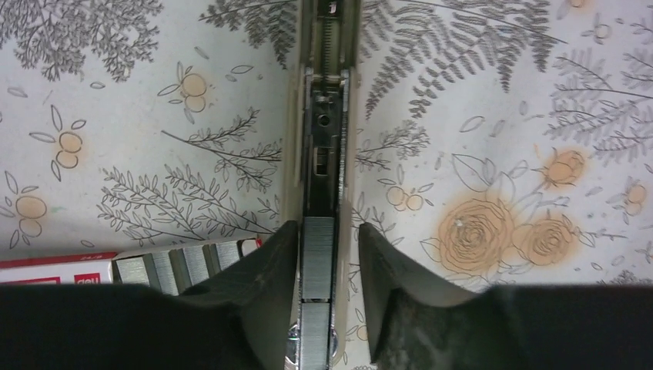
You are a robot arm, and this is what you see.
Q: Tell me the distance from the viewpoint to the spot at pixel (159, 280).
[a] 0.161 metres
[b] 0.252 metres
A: a
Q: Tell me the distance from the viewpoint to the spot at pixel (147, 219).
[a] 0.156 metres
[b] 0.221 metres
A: a
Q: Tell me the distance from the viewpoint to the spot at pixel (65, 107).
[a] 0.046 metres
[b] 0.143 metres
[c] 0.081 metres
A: b
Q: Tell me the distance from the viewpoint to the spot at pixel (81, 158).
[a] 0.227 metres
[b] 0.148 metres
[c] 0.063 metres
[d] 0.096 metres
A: b
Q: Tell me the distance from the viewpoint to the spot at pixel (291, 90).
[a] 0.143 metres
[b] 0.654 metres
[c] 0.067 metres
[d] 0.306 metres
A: a
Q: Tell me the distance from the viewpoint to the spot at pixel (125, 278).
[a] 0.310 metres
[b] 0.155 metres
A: b
